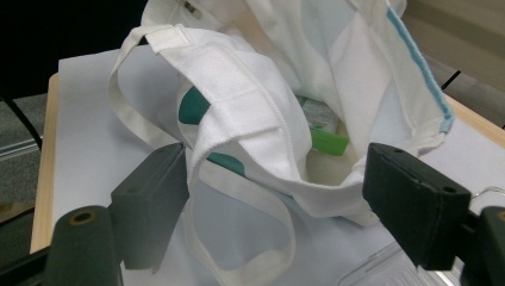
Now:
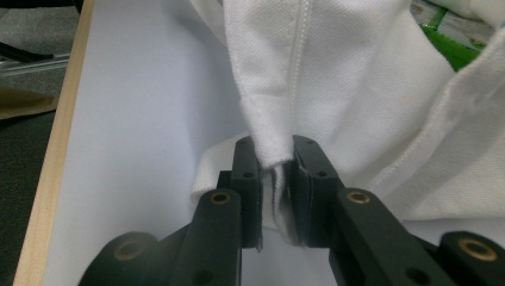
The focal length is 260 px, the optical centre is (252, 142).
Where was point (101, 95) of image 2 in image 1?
[71, 204]
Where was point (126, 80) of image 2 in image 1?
[90, 188]
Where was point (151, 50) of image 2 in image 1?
[106, 160]
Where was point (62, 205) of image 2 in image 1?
out of view
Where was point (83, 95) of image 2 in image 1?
[57, 207]
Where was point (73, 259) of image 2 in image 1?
out of view
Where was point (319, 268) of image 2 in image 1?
out of view
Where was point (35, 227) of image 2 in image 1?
out of view
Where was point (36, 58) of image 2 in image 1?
out of view
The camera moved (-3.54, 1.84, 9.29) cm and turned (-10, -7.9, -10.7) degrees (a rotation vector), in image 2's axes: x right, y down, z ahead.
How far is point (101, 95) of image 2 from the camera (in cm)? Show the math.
In image 1: (71, 204)
Lens distortion: small
Corrected for the turn = (71, 204) rotated by (10, 7.9, 10.7) degrees = (118, 127)
Parallax in y = 127 − 95 = 32 px
Pixels from centre = 127 − 142 = -15 px
Depth = (focal length × move down − pixels from centre × move ahead) / parallax = (260 × 1.84 − (-15) × 9.29) / 32 = (478.4 − (-139.35)) / 32 = 617.75 / 32 = 19.3 cm
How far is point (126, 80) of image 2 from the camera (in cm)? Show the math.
In image 1: (90, 188)
Lens distortion: small
Corrected for the turn = (90, 188) rotated by (10, 7.9, 10.7) degrees = (136, 116)
Parallax in y = 116 − 80 = 36 px
Pixels from centre = 116 − 142 = -26 px
Depth = (focal length × move down − pixels from centre × move ahead) / parallax = (260 × 1.84 − (-26) × 9.29) / 36 = (478.4 − (-241.54)) / 36 = 719.94 / 36 = 20.0 cm
